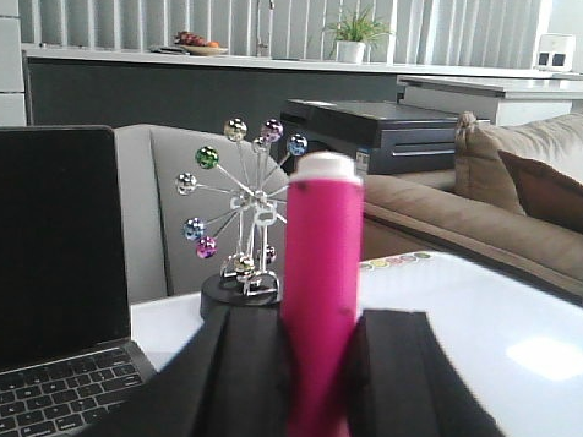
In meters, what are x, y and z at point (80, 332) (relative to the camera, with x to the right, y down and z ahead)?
(-0.192, 0.104, 0.560)

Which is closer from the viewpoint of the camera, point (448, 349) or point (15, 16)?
point (448, 349)

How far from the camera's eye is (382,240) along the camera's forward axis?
5.075ft

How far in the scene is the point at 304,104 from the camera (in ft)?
7.360

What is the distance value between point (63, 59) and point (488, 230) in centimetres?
238.0

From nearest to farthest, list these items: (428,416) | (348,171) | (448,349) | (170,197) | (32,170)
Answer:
1. (428,416)
2. (348,171)
3. (32,170)
4. (448,349)
5. (170,197)

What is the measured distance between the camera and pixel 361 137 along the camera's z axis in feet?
6.320

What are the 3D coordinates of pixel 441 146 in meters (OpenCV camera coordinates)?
(0.500, -0.241, 1.984)

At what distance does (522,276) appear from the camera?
3.998 feet

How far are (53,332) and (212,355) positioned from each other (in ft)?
1.641

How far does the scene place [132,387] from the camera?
1.662 feet

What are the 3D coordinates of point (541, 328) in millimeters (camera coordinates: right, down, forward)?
(283, 125, 671)

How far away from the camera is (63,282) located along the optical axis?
0.547m

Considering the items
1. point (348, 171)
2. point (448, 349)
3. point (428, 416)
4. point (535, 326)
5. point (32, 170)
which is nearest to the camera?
point (428, 416)

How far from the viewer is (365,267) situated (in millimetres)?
828

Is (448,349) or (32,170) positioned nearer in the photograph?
(32,170)

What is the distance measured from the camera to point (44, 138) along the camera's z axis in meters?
0.525

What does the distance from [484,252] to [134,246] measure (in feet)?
2.568

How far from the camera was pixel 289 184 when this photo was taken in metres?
0.112

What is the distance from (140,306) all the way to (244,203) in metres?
0.164

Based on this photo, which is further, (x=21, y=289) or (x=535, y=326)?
(x=535, y=326)

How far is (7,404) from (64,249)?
13.5 cm

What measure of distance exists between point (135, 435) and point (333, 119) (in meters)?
2.030
